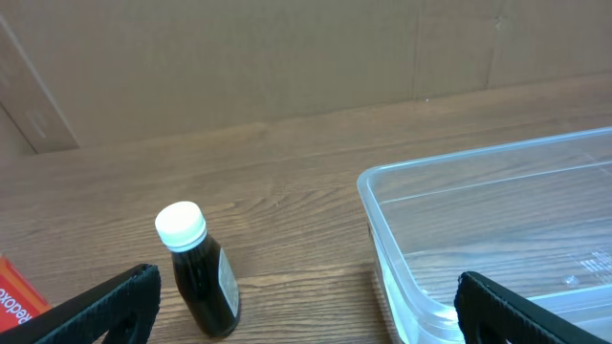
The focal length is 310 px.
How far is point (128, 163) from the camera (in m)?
0.531
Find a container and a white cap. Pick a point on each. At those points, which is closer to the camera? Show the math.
Container: at (495, 210), depth ≈ 29.3 cm
White cap: at (179, 221), depth ≈ 20.3 cm
Comparison: 20.3 < 29.3
Answer: white cap
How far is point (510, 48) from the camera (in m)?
0.563
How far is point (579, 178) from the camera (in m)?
0.278
